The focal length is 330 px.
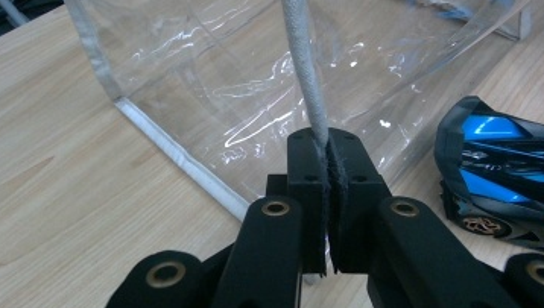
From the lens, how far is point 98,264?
19.3 centimetres

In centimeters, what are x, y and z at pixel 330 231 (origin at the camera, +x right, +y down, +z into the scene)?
(1.6, 2.1, 9.0)

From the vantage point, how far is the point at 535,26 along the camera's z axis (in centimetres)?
24.6

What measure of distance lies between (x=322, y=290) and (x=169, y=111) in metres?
0.167

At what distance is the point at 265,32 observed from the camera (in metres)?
0.289

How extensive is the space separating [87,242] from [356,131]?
0.587ft

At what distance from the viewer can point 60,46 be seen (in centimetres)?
32.2

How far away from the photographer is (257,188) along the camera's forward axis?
0.204 m

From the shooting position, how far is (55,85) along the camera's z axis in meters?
0.289

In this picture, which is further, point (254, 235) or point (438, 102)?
point (438, 102)

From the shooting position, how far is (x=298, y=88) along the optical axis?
0.246 m

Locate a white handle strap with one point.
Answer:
[303,61]

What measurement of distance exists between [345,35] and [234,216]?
17.7cm

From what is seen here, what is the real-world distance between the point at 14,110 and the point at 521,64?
0.396 meters

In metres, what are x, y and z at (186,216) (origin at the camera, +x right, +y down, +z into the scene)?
(-0.051, 0.037, 0.202)

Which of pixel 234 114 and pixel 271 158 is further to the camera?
pixel 234 114

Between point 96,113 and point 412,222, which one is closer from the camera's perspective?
point 412,222

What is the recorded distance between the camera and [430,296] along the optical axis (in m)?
0.051
